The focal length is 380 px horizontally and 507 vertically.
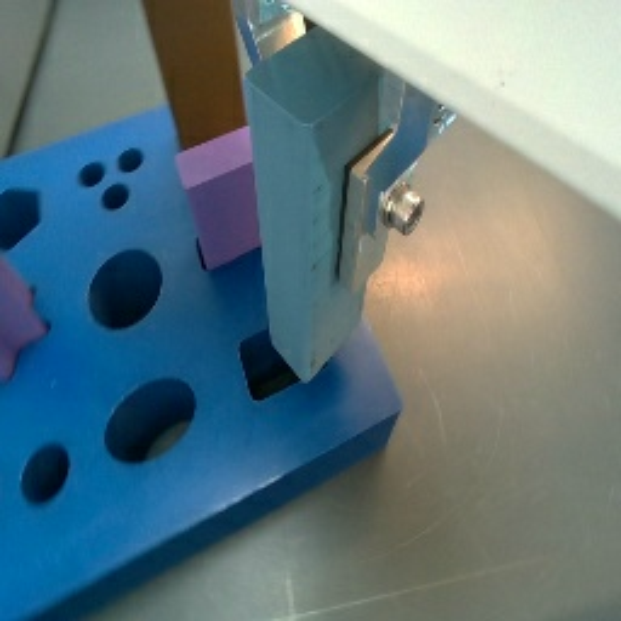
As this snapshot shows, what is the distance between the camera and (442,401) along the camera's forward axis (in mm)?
245

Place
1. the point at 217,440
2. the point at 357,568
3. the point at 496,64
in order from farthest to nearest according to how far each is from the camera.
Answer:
the point at 357,568, the point at 217,440, the point at 496,64

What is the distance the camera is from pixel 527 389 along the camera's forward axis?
247 mm

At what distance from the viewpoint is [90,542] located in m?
0.17

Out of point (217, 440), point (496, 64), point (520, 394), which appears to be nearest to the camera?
point (496, 64)

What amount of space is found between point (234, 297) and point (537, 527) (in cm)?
19.9

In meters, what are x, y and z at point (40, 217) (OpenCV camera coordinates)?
(-0.172, -0.047, 0.246)

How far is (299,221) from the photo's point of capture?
0.13m

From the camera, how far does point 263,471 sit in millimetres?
180

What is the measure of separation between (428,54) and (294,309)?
103 millimetres

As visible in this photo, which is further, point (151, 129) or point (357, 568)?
point (151, 129)

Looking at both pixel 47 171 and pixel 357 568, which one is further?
pixel 47 171

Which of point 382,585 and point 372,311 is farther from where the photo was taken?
point 372,311

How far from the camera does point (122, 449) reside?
0.20m

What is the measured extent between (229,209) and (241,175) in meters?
0.02

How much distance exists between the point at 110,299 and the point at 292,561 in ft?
0.54

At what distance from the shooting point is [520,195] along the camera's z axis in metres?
0.32

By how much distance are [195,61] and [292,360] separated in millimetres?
145

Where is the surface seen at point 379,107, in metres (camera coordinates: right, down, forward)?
(0.024, -0.049, 0.120)

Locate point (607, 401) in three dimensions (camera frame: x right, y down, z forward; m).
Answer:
(0.197, 0.043, 0.243)

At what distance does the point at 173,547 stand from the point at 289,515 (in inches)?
2.64

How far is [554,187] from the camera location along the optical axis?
0.32 m

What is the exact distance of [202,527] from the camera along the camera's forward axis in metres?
0.18
